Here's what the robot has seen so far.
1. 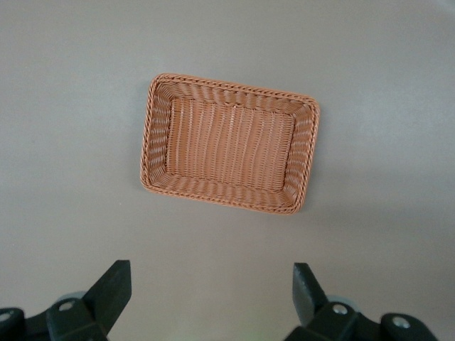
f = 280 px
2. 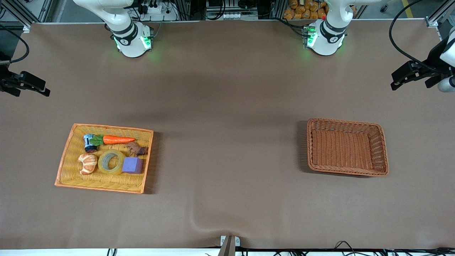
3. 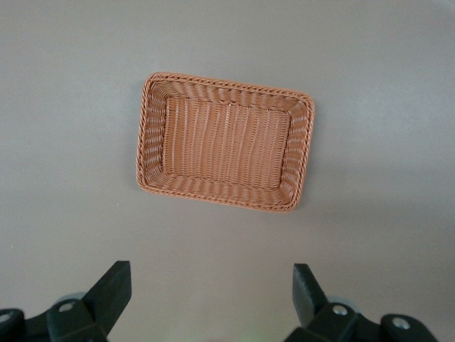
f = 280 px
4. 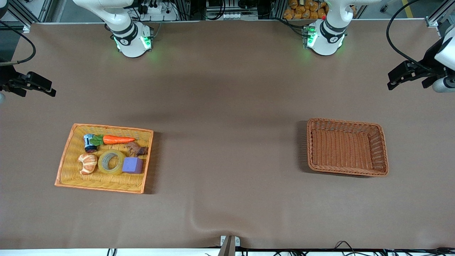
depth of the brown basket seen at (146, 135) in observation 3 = 56.8 centimeters.
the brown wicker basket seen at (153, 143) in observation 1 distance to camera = 58.1 centimeters.
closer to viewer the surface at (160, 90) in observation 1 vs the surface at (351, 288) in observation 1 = The surface at (160, 90) in observation 1.
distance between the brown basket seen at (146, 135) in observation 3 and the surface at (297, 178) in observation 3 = 32.4 centimeters.
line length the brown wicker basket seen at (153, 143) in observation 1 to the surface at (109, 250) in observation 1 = 29.9 centimeters.
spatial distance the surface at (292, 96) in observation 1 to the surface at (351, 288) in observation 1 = 47.5 centimeters.
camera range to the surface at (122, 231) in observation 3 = 66.1 centimeters.
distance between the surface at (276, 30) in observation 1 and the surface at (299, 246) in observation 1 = 48.5 centimeters.
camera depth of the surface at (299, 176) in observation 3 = 56.1 centimeters.
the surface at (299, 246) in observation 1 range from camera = 64.8 centimeters.
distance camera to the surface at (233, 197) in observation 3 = 58.7 centimeters.
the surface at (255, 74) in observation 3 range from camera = 59.5 centimeters.
